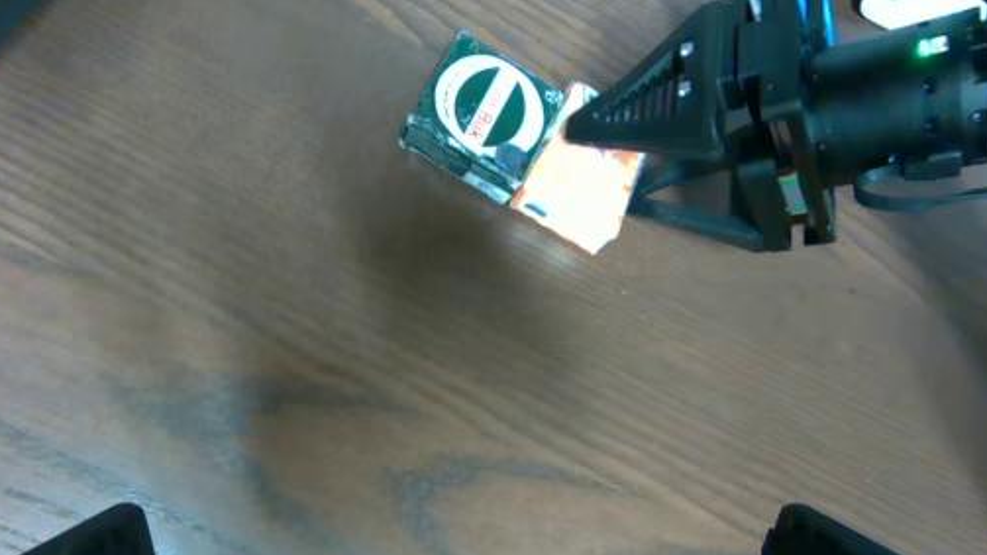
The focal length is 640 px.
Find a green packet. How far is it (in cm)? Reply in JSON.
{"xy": [477, 124], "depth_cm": 30.4}
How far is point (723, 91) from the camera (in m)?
0.236
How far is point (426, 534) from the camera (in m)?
0.276
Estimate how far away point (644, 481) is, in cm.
31.3
